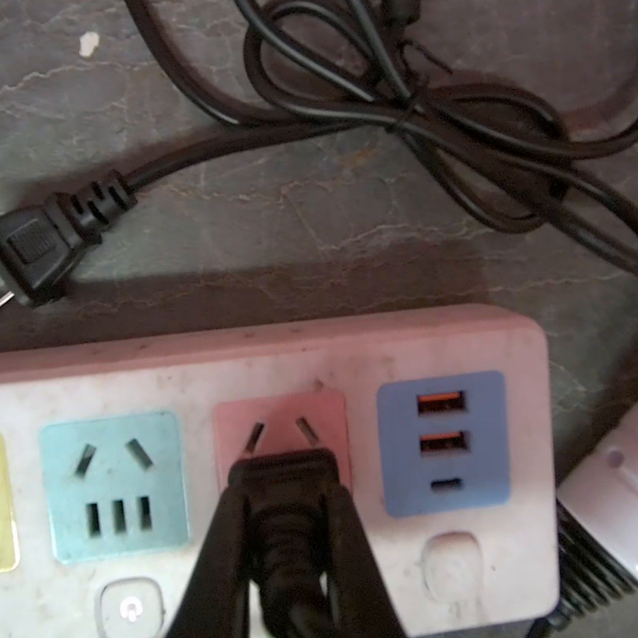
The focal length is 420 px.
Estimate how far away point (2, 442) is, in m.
0.102
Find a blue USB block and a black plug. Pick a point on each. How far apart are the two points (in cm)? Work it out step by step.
Blue USB block: at (441, 418), depth ≈ 10.9 cm
Black plug: at (34, 242), depth ≈ 11.4 cm
Offset across the image ≈ 11.7 cm
Depth offset = 11.4 - 10.9 = 0.5 cm
Straight-line distance = √(offset across the image² + depth offset²) = √(11.7² + 0.5²) = 11.7 cm
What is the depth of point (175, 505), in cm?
10.6
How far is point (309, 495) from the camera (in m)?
0.089
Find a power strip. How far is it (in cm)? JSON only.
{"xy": [5, 488], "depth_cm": 10.3}
